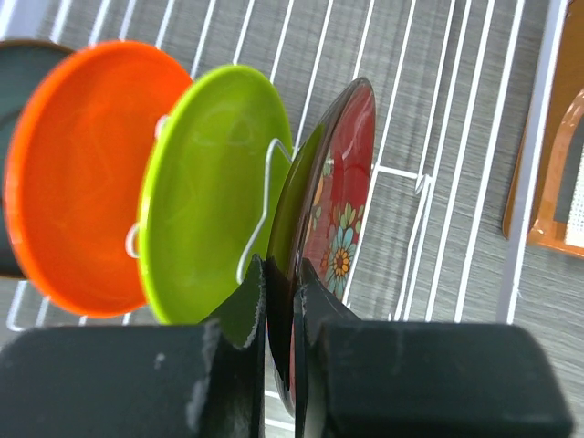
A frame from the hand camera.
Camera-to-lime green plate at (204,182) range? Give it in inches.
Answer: 7 inches.
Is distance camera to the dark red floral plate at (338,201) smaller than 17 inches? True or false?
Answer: true
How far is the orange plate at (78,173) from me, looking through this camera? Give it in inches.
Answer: It's roughly 6 inches from the lens.
